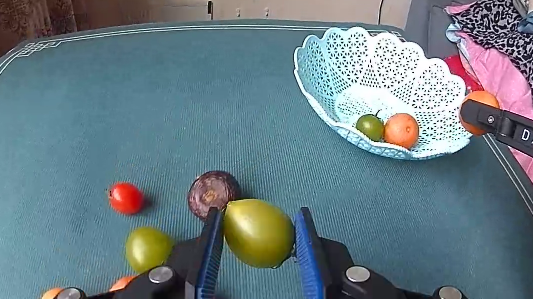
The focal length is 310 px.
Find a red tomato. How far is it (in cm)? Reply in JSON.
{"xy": [125, 197], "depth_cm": 22.1}
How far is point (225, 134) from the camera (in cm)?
31.0
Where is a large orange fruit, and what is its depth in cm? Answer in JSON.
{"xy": [400, 132], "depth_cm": 28.4}
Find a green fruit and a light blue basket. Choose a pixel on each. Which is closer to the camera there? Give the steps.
Green fruit: at (258, 231), depth ≈ 11.1 cm
Light blue basket: at (353, 73), depth ≈ 38.3 cm
Compare the depths: 11.1 < 38.3
Closer: green fruit
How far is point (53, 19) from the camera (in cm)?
84.7
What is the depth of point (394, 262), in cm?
21.9
